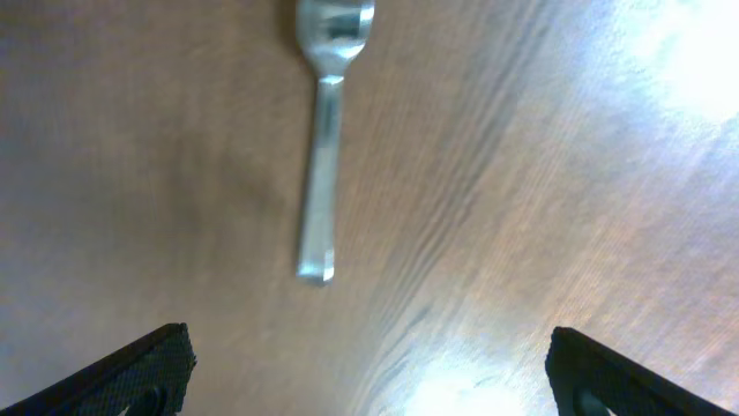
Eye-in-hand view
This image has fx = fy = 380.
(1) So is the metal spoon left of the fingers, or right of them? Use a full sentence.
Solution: To bring the tool in line with the metal spoon, nudge it left.
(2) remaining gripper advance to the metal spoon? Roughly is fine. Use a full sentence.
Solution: Depth-wise, along the approach, the metal spoon lies in front of the fingers by 11 centimetres.
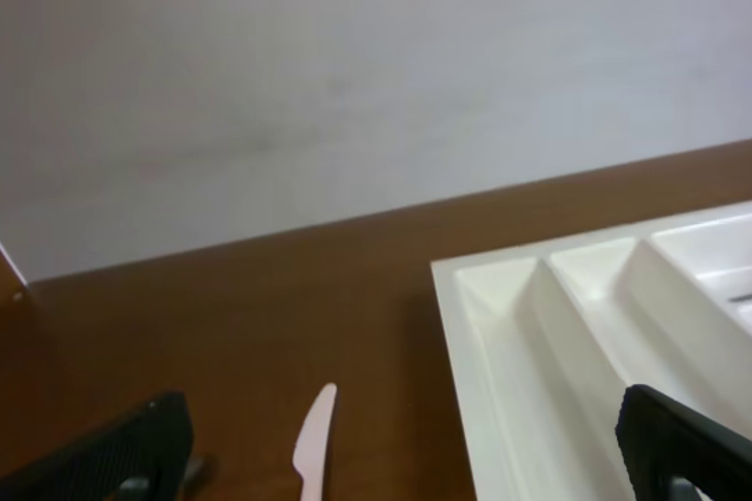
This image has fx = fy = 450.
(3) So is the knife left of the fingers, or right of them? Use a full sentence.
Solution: To bring the tool in line with the knife, nudge it left.
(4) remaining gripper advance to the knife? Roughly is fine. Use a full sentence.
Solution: Depth-wise, along the approach, the knife lies in front of the fingers by 14 centimetres.
